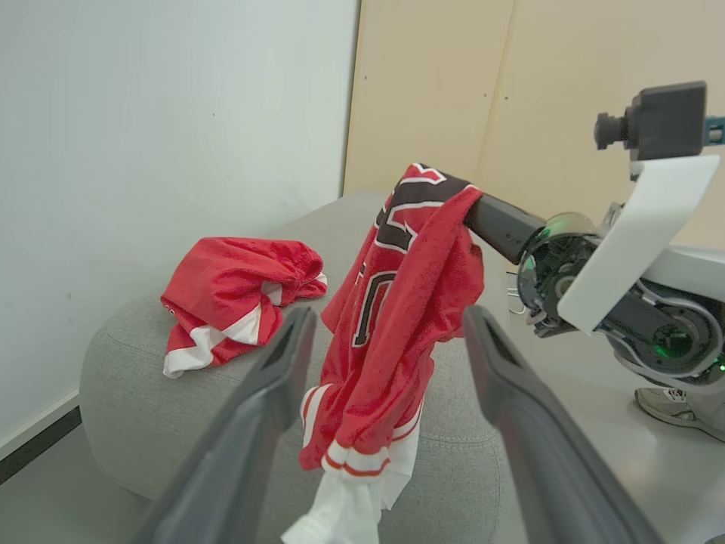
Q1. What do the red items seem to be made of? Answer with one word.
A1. Fabric

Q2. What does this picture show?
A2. A robot arm is holding up a red garment with black and white markings above a grey padded surface, where another red and white garment lies crumpled.

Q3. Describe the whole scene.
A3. Two dark gripper fingers reach in from the bottom of the view, while a second robot arm on the right holds up a red garment with black and white markings. Another red and white garment lies crumpled on a rounded grey padded piece of furniture. Behind it are a pale wall and beige panels, and part of a shoe can be seen at the right.

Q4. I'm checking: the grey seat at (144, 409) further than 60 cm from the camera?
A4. no

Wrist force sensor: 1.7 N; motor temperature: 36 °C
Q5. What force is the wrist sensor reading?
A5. 1.7 N

